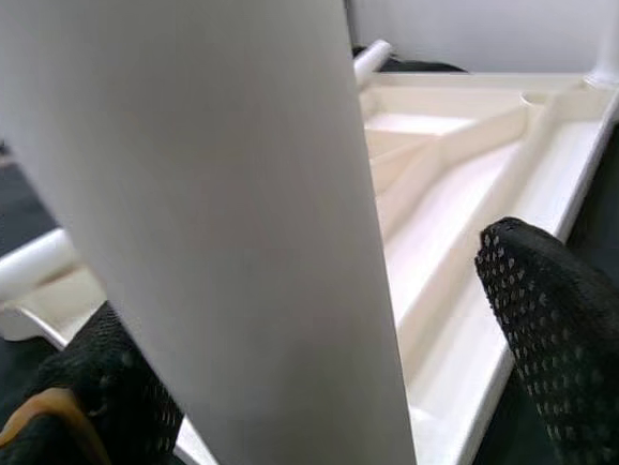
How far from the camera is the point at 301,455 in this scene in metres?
0.069

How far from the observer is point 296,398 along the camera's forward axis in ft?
0.210

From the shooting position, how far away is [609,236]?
0.889ft

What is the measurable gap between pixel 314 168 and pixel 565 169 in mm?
319

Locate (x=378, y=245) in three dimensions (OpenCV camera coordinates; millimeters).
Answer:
(12, 2, 75)

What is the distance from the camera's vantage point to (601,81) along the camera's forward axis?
1.326 ft

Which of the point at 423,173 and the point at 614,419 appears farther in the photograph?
the point at 423,173

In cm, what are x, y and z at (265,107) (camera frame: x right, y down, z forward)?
(-0.5, -1.5, 5.2)

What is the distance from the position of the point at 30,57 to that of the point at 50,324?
26.6cm

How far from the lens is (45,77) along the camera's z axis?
1.92 inches

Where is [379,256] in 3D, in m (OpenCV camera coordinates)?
(0.012, 0.004, 0.075)

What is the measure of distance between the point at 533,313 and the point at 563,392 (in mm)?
14

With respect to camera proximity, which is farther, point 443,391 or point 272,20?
point 443,391

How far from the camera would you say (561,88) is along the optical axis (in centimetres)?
39.5

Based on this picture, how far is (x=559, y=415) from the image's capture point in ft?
0.231

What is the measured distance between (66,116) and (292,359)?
0.043 meters

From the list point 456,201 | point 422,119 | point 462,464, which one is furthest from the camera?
point 422,119

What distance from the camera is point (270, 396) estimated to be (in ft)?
0.207

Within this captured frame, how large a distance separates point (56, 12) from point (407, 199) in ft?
0.924

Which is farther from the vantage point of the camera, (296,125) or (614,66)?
(614,66)

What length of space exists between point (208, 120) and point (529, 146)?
341mm

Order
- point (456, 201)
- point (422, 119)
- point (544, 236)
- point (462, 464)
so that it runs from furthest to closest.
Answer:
point (422, 119)
point (456, 201)
point (462, 464)
point (544, 236)

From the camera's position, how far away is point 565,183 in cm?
30.1
